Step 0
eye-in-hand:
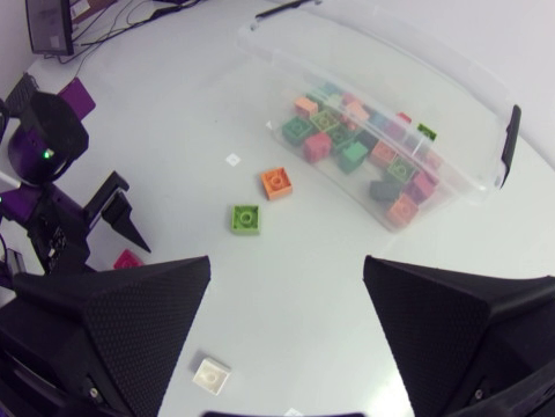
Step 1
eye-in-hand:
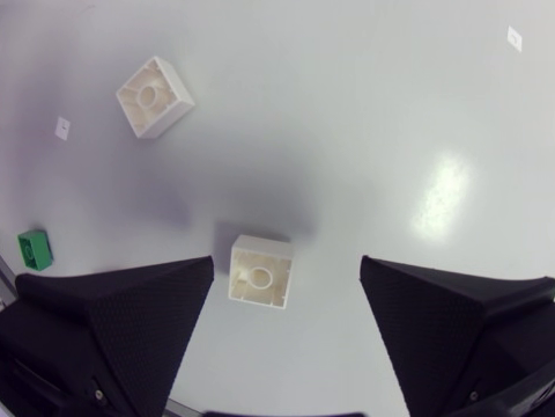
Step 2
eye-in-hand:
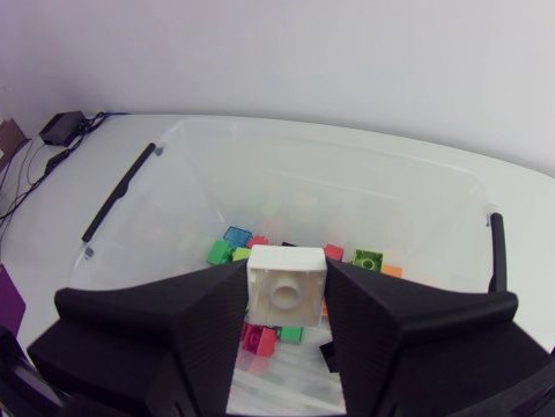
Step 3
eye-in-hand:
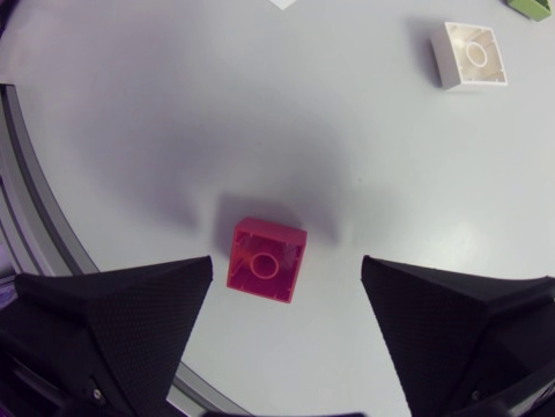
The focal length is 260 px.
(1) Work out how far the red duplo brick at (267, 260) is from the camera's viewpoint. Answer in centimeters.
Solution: 12.4 centimetres
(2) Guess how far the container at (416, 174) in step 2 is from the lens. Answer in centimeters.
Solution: 17.3 centimetres
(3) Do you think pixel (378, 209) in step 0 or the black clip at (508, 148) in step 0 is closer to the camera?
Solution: The black clip at (508, 148) in step 0
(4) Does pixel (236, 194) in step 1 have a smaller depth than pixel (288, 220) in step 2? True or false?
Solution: True
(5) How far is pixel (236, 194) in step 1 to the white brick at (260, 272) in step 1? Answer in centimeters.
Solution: 4.5 centimetres
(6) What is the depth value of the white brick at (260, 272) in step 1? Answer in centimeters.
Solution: 13.2 centimetres
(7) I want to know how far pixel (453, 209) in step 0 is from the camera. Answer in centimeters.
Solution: 32.0 centimetres
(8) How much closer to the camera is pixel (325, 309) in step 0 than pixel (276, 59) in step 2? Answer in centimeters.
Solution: 11.8 centimetres
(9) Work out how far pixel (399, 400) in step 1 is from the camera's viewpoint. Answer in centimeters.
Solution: 17.7 centimetres
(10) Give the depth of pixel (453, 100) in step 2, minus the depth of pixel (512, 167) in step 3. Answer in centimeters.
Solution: 23.1 centimetres
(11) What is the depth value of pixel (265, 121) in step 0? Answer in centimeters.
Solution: 39.5 centimetres
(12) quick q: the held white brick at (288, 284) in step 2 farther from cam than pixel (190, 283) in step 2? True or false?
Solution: True
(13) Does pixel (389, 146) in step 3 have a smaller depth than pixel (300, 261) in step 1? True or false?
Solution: True
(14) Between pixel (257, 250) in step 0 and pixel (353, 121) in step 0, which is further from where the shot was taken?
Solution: Pixel (257, 250) in step 0
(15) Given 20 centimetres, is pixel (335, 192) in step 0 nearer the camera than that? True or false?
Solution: False
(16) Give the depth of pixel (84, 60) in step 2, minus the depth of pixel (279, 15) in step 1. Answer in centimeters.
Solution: 38.2 centimetres
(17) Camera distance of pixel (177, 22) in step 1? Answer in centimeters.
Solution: 12.3 centimetres
